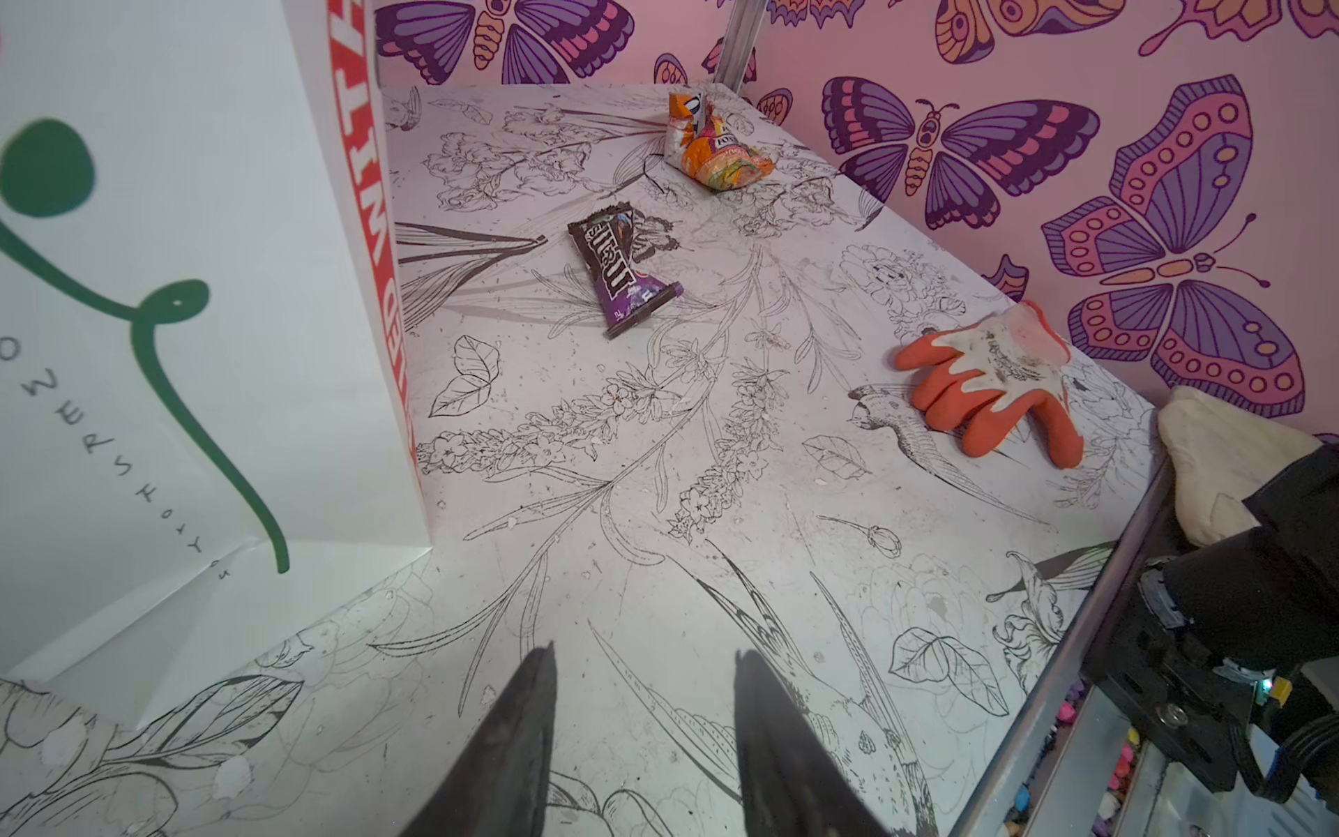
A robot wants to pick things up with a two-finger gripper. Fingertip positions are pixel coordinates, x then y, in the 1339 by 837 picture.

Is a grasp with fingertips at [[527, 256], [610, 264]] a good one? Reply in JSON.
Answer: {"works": false, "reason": "finger_hits_object"}

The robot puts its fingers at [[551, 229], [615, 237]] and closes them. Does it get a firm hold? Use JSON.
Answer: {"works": false, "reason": "finger_hits_object"}

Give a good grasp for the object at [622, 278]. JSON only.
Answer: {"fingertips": [[566, 260], [644, 266]]}

